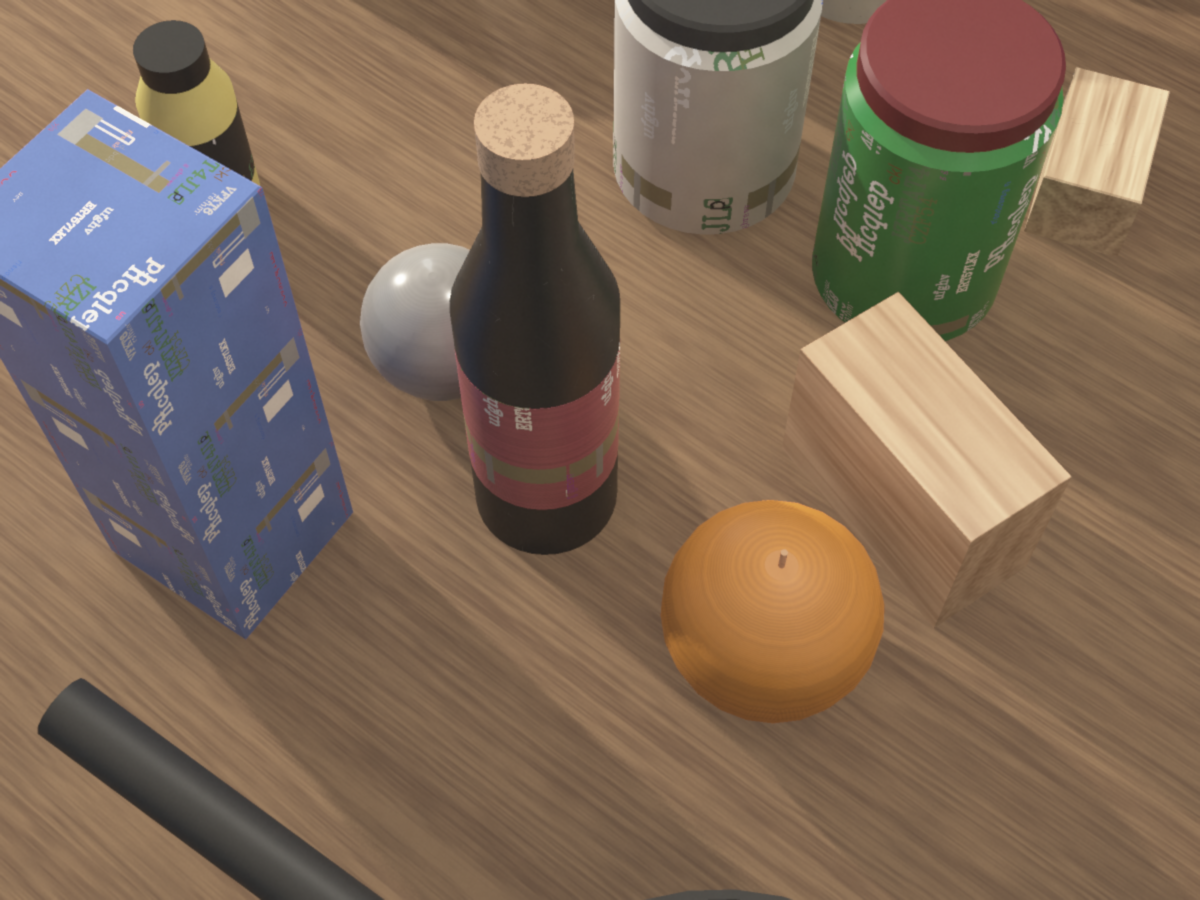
In the actual world, the bottle at (536, 335) is how far from the block at (920, 458), in centimeters? -> About 16.0 centimetres
distance camera the jar at (936, 157)
In centimeters, please. -> About 61.5 centimetres
Estimate the camera's range to the bottle at (536, 335). In centimeters, please. -> About 54.2 centimetres
Where along the depth axis is the box at (167, 358), counting from the camera, in centimeters? -> About 50.0 centimetres
The spot at pixel (1148, 250) is further than the spot at pixel (849, 533) by how much, in centimeters? -> About 14.1 centimetres
